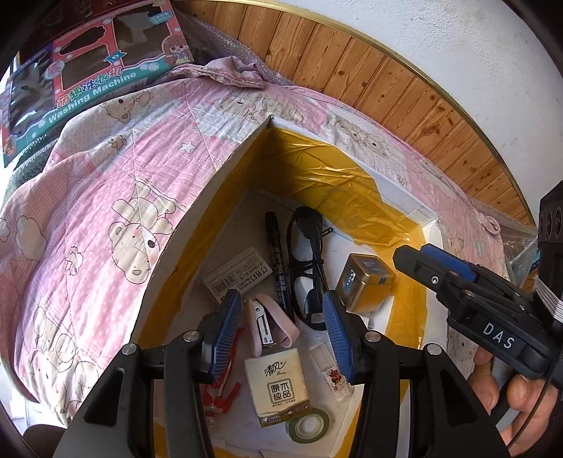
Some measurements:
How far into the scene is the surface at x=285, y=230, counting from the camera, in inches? Somewhere near 11 inches.
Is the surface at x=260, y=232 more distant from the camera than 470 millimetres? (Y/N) N.
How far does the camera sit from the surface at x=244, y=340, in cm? It's roughly 20 centimetres from the lens.
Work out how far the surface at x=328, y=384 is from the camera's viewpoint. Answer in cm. 20 centimetres or so.
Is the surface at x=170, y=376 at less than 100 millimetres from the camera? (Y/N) Y.
